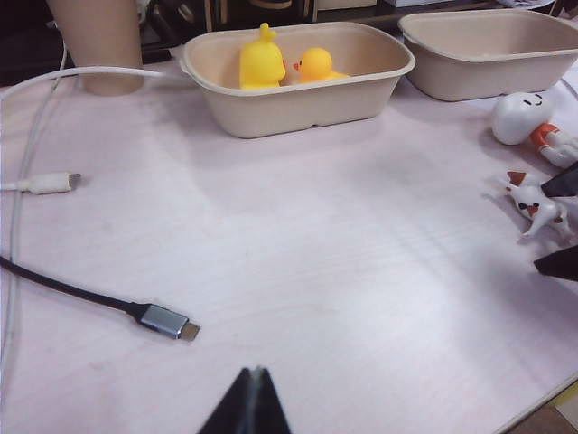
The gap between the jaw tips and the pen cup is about 327 millimeters.
